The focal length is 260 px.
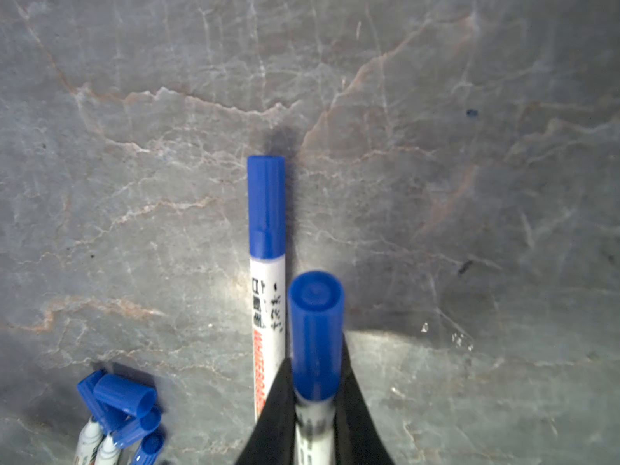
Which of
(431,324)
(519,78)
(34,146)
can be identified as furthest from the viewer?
(34,146)

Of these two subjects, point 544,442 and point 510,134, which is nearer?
point 510,134

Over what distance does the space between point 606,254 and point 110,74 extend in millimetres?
186

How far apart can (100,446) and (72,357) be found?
59 millimetres

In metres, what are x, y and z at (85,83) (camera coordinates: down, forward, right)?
(-0.060, 0.112, -0.097)

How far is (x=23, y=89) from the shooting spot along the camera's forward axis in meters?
0.123

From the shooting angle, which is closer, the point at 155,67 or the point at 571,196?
the point at 571,196

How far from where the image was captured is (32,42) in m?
0.114

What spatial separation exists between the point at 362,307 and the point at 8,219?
20.8 centimetres

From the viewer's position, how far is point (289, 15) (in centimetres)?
8.2

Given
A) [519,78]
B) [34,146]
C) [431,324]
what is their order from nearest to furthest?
1. [519,78]
2. [431,324]
3. [34,146]

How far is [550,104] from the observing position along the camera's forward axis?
0.070 m

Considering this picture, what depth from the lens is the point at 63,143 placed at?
4.95 inches

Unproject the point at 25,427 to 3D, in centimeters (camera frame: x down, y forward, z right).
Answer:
(15.7, 23.3, -24.4)

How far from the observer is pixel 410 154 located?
0.273ft

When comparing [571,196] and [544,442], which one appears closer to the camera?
[571,196]

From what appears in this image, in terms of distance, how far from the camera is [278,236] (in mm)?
94

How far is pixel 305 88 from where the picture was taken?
0.087 meters

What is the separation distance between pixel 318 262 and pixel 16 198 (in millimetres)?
176

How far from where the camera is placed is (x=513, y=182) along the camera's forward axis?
0.078m

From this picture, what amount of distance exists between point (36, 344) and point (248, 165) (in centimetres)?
21.8

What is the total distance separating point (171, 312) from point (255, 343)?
0.057 metres

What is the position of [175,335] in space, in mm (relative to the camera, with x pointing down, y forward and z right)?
(51, 142, -71)
